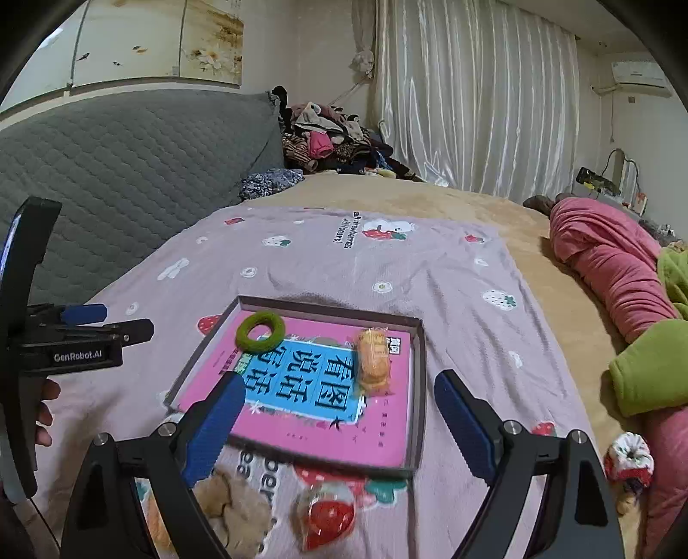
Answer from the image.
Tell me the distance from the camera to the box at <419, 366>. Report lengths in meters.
0.332

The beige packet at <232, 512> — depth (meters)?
0.152

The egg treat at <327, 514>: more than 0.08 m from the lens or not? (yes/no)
Yes

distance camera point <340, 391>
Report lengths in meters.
0.318

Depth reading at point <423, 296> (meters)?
0.456

